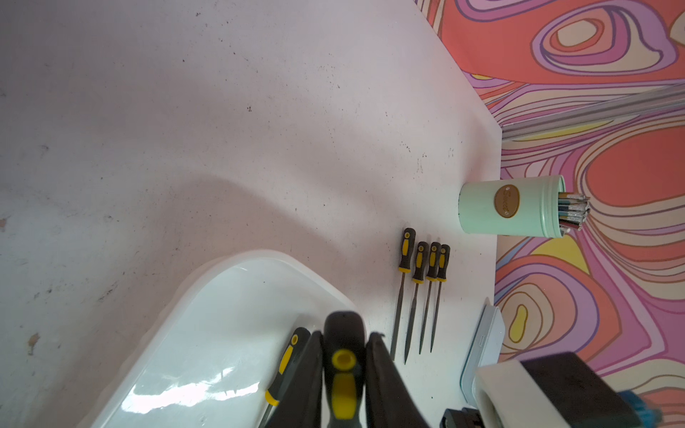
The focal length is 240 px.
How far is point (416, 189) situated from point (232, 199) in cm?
28.8

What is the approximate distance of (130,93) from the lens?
0.161 meters

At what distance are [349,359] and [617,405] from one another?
10.8 centimetres

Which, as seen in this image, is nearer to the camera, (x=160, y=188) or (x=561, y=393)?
(x=561, y=393)

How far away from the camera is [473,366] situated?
1.614 ft

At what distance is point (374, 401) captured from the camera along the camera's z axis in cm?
6.6

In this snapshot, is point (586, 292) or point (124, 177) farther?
point (586, 292)

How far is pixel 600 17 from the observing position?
1.359 ft

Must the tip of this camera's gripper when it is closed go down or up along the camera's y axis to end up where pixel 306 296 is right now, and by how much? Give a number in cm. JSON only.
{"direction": "down", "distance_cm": 3.3}

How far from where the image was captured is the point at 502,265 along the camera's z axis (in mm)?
690

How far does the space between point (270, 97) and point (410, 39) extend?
0.950 ft

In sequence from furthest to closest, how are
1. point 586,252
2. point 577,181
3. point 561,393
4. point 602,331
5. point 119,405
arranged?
point 577,181, point 586,252, point 602,331, point 119,405, point 561,393

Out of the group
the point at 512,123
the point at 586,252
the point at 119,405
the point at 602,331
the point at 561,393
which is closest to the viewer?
the point at 561,393

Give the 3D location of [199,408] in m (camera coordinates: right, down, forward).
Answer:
(-0.110, 0.142, 0.182)

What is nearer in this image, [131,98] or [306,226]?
[131,98]

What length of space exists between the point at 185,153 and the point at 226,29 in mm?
107

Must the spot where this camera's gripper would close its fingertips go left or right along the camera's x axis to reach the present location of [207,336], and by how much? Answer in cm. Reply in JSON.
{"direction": "left", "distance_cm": 10.7}

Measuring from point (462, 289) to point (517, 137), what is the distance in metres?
0.511

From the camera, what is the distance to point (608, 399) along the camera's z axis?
94 mm

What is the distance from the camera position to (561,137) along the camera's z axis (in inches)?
25.77

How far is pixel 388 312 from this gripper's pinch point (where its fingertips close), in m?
0.265

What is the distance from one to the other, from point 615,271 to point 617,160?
24.8 cm

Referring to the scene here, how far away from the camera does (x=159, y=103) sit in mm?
171

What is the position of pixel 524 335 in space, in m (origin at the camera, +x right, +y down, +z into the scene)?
(0.470, 0.304, 0.621)

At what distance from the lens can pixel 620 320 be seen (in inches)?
20.02

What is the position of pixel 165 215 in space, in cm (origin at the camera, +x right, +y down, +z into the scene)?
(-12.9, 0.4, 17.2)

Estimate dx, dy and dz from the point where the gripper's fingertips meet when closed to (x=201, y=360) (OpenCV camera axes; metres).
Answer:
(-0.110, 0.057, 0.088)
